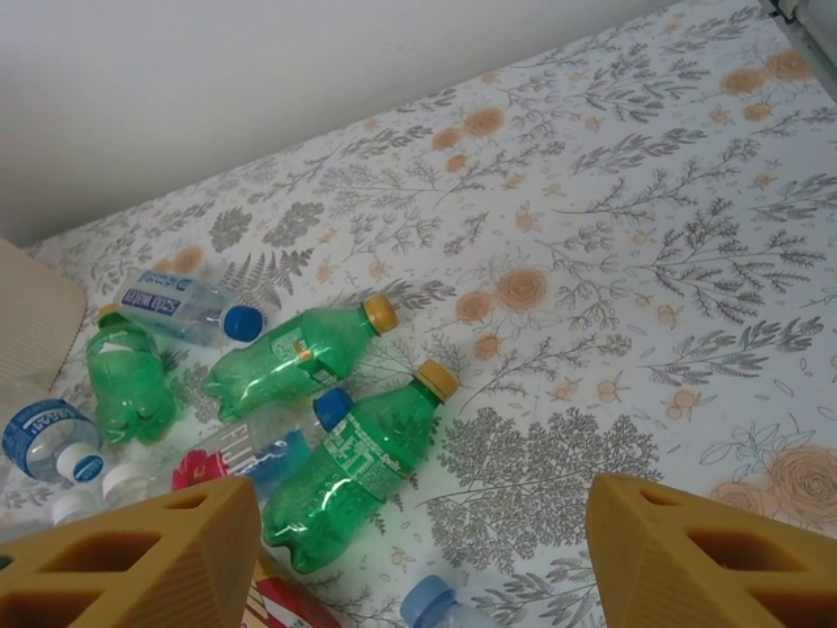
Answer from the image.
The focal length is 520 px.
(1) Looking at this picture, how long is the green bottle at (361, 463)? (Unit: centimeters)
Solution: approximately 15.5 cm
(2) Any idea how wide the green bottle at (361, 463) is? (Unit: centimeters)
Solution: approximately 5.7 cm
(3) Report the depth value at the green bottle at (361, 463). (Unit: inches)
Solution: approximately 12.8 in
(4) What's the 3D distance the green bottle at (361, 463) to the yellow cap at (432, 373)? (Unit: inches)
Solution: approximately 3.0 in
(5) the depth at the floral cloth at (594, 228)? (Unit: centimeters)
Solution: approximately 41.2 cm
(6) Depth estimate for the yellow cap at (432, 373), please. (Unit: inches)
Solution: approximately 13.9 in
